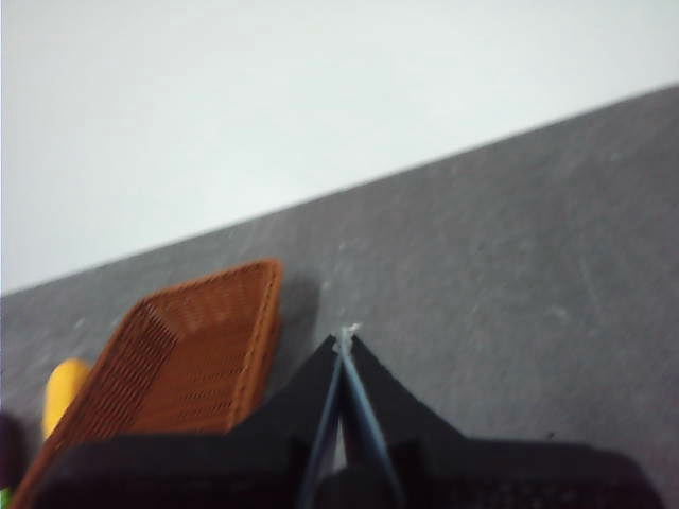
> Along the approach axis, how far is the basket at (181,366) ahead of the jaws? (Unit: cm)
Close to 33.1 cm.
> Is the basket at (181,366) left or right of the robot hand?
Confirmed: left.
